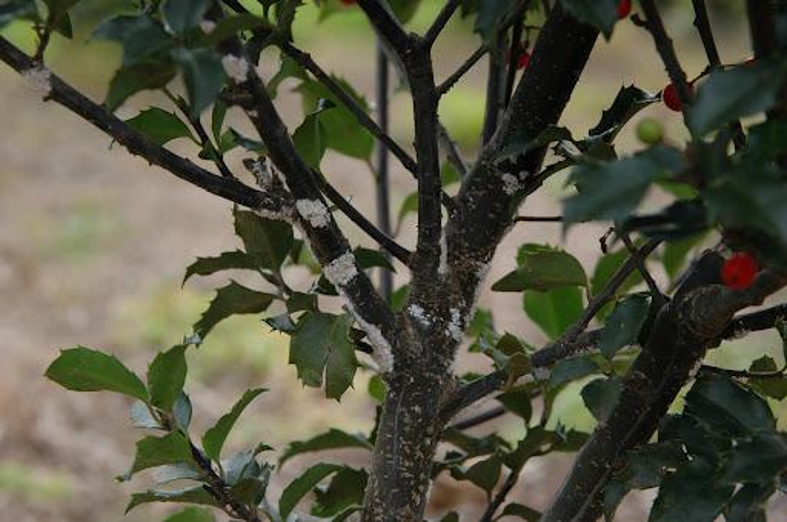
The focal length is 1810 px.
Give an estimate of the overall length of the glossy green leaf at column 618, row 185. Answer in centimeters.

~4.9 cm

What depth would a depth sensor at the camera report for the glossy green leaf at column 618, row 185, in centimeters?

~68.9 cm

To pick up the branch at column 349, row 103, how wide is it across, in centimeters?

~0.6 cm

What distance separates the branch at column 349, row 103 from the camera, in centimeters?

~94.0 cm

